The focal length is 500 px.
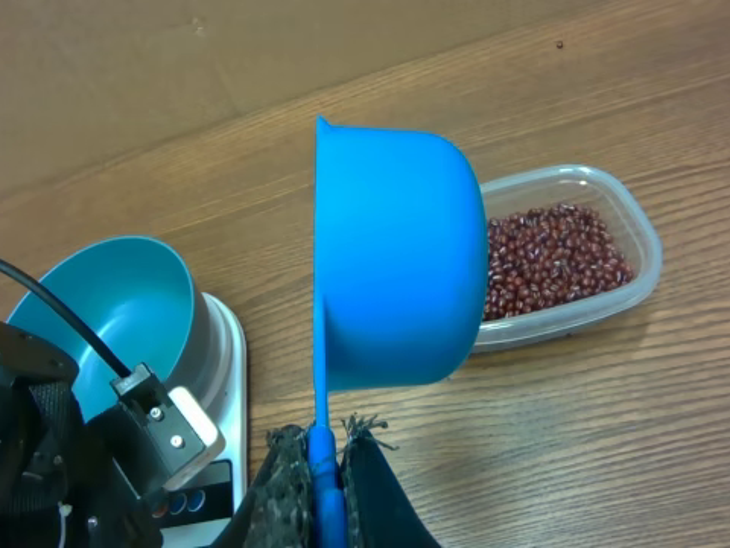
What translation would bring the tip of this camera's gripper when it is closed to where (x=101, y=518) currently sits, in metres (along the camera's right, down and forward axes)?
(-0.128, 0.089, 0.147)

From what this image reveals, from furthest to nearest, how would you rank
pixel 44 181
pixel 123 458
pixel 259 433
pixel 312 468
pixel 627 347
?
pixel 44 181 > pixel 259 433 > pixel 627 347 > pixel 123 458 > pixel 312 468

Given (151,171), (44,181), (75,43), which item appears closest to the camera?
(75,43)

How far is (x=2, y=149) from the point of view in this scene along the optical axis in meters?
0.590

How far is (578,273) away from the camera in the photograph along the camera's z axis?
340 mm

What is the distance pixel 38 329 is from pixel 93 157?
323 mm

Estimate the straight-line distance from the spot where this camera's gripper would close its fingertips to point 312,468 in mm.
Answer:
21

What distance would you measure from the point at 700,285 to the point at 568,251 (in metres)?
0.107

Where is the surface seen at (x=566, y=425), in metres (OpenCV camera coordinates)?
(0.135, 0.102, 0.338)

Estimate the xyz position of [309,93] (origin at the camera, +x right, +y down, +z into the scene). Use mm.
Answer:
(-68, -220, 599)

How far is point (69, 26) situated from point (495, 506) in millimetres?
591

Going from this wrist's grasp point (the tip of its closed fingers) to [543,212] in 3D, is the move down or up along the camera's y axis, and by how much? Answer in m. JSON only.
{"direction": "up", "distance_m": 0.080}

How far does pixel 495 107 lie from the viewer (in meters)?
0.515

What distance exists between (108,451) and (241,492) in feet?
0.390

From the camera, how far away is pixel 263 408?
1.283 feet

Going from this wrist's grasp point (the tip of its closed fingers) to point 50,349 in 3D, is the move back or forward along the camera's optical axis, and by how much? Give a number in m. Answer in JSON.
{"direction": "forward", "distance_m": 0.116}

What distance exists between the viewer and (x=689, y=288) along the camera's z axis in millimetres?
370

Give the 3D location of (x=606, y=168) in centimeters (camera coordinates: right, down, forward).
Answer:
(21.2, -9.3, 44.4)

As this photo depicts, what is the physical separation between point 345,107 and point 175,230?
239mm

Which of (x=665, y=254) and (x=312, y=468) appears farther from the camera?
(x=665, y=254)

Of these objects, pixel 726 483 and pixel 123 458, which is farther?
pixel 726 483

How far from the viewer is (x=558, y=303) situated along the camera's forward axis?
1.078 ft

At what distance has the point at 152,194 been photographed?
0.567 metres

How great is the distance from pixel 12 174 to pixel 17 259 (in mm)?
138

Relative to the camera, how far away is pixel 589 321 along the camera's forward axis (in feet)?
1.007

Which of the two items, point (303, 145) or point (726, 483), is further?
point (303, 145)

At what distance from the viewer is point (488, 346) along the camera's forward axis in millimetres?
336
